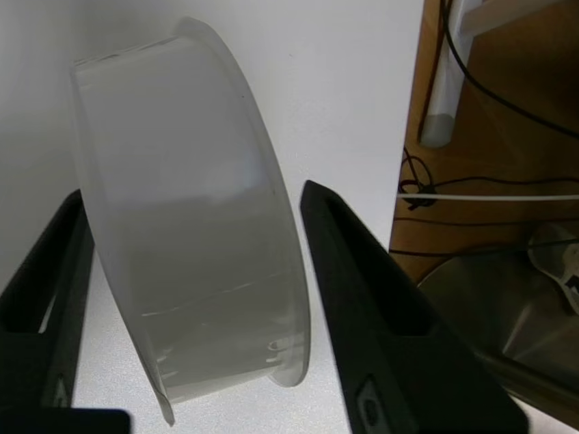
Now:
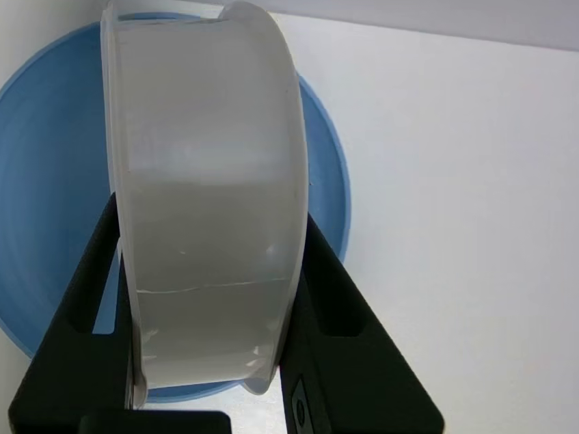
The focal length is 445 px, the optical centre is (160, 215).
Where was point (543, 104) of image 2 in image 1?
out of view
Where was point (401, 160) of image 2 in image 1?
out of view
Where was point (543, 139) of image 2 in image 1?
out of view
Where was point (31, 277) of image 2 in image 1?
out of view
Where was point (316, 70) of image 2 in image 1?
out of view
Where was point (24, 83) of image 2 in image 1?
out of view
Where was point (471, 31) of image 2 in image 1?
out of view
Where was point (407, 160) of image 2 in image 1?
out of view
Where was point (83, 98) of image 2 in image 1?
out of view
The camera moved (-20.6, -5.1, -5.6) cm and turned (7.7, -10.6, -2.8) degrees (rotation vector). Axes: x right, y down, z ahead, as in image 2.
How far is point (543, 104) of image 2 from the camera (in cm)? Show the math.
Match in image 1: out of view, so can't triangulate
Depth by eye ≈ 25.7 cm
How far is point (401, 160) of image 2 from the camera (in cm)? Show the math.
Match in image 1: out of view, so can't triangulate
Depth by eye ≈ 25.8 cm
